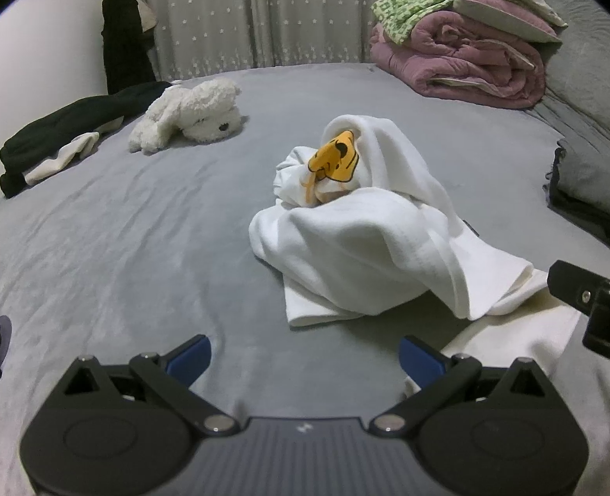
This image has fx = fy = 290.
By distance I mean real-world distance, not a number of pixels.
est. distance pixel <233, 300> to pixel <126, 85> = 2310 mm
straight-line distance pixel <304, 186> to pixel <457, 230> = 147 mm
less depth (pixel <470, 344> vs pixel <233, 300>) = pixel <470, 344>
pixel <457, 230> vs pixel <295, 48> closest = pixel <457, 230>
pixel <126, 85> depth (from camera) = 1642 mm
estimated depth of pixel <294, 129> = 487 mm
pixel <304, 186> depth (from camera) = 215 mm
